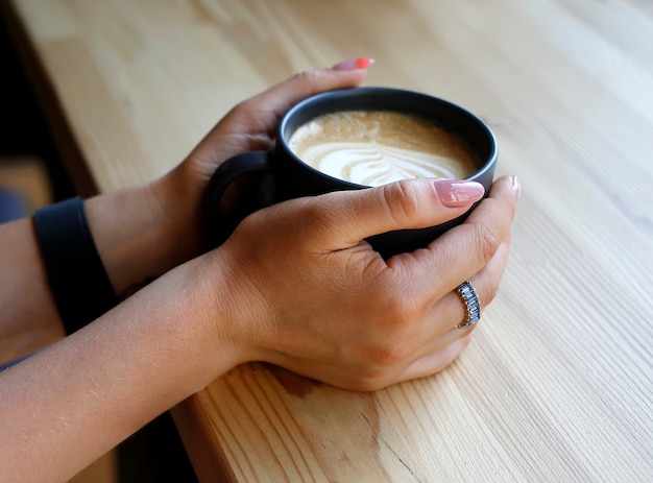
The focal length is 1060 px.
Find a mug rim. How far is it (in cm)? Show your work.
Location: (379, 95)
Endpoints: (283, 116), (491, 130)
Apparent span = √((491 − 283)² + (130 − 116)²) = 208 px
Actual span ≈ 9.5 cm
Depth = focal length × actual span / apparent span = 1060 × 9.5 / 208 = 48.4 cm
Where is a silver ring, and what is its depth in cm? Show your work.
Location: (468, 305)
Endpoints: (466, 282), (472, 324)
Apparent span = √((472 − 466)² + (324 − 282)²) = 42 px
Actual span ≈ 1.8 cm
Depth = focal length × actual span / apparent span = 1060 × 1.8 / 42 = 45.4 cm
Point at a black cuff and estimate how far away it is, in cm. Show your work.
Location: (73, 264)
Endpoints: (56, 203), (89, 322)
Apparent span = √((89 − 56)² + (322 − 203)²) = 123 px
Actual span ≈ 6.0 cm
Depth = focal length × actual span / apparent span = 1060 × 6.0 / 123 = 51.7 cm
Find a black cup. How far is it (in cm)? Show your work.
Location: (317, 182)
Endpoints: (207, 188), (490, 131)
Apparent span = √((490 − 207)² + (188 − 131)²) = 289 px
Actual span ≈ 12.9 cm
Depth = focal length × actual span / apparent span = 1060 × 12.9 / 289 = 47.3 cm
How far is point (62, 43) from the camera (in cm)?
66.6
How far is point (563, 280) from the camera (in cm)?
50.8
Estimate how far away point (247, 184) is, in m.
0.53
